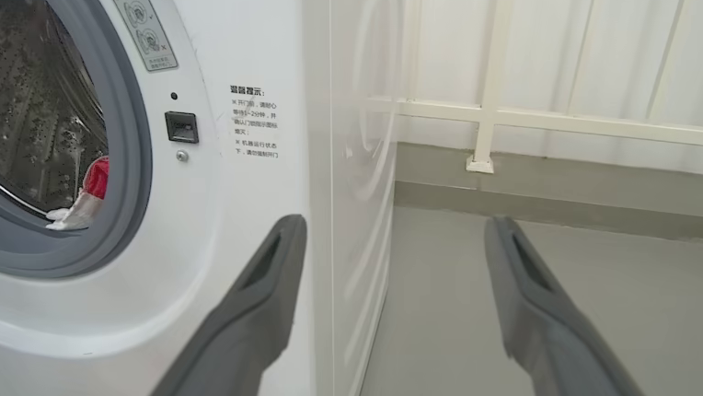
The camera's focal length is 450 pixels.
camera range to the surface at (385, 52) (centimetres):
53.0
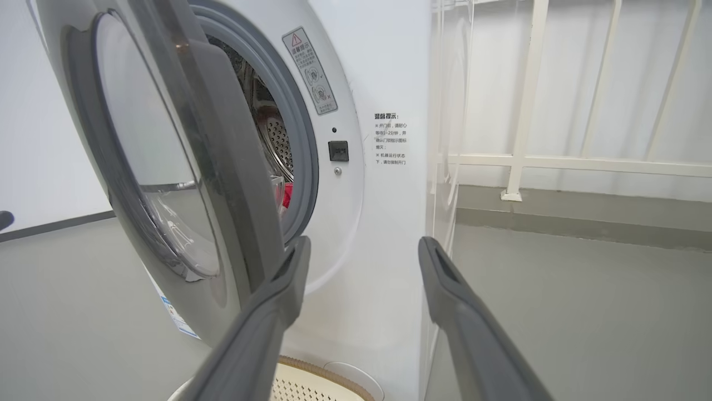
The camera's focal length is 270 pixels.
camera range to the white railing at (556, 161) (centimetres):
102.5
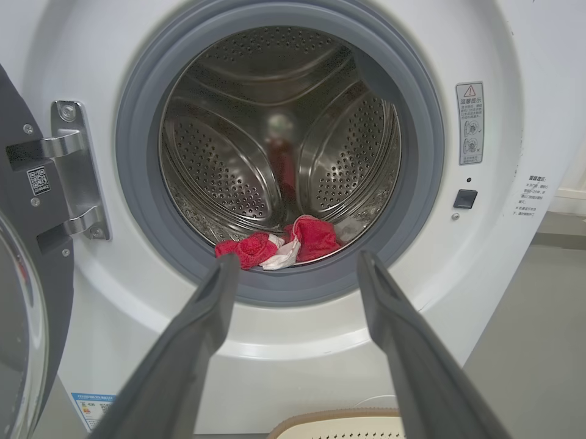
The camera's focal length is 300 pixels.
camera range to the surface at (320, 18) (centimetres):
25.4
